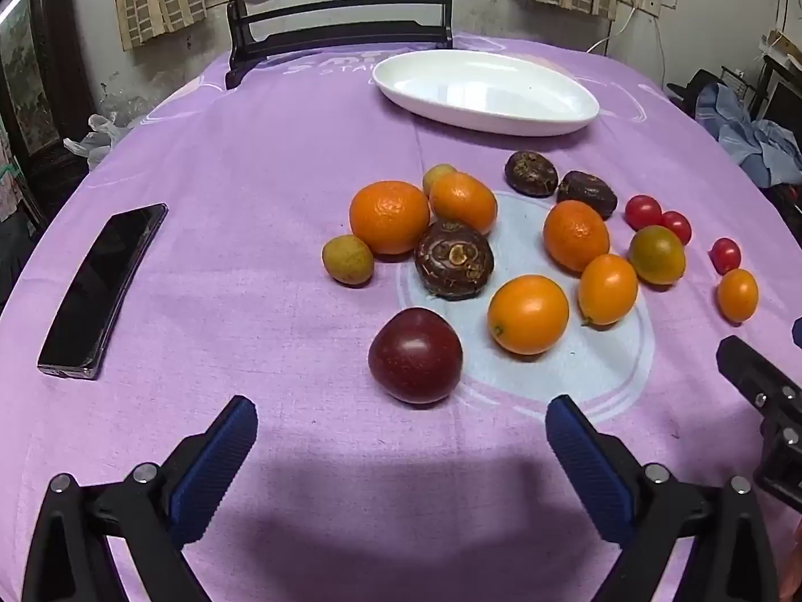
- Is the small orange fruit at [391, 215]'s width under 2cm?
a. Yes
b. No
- b. No
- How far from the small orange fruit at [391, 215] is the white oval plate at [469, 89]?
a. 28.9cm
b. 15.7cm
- a. 28.9cm
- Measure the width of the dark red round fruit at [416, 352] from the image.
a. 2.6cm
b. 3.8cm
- b. 3.8cm
